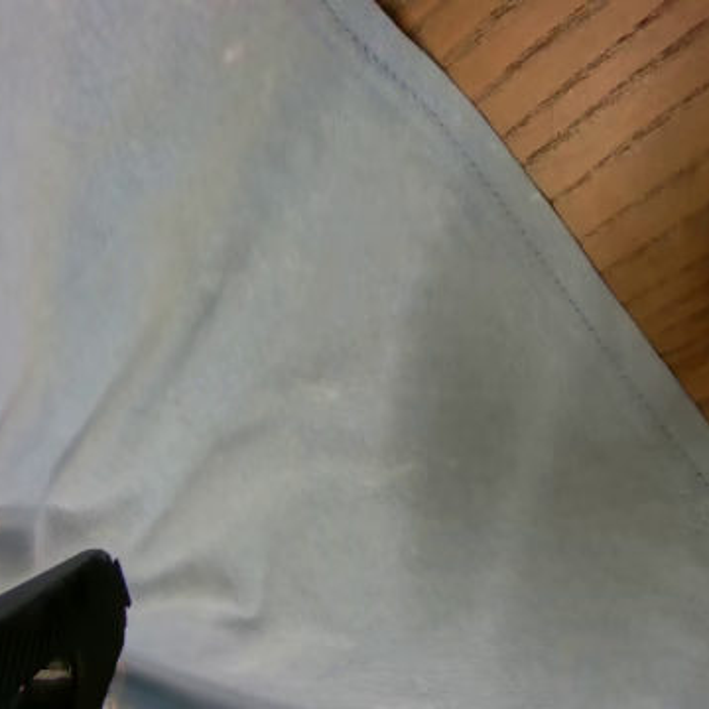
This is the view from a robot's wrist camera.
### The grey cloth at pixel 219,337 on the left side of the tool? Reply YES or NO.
YES

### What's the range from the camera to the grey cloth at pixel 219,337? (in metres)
0.197 meters

